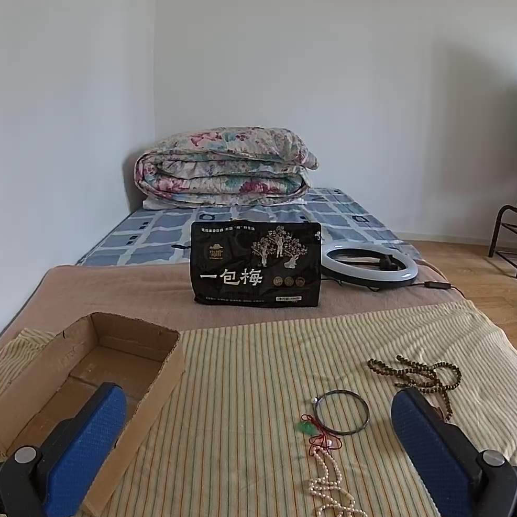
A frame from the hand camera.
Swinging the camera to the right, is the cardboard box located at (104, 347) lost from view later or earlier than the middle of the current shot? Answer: Earlier
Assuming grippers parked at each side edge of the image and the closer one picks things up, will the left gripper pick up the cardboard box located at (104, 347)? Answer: Yes
